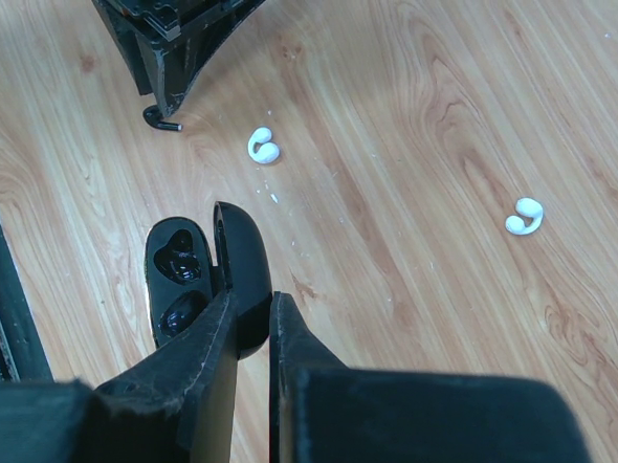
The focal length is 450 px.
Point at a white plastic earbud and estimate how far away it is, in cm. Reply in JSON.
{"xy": [266, 154], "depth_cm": 34.4}
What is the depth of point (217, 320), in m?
0.116
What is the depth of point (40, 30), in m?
0.387
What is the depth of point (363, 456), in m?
0.031
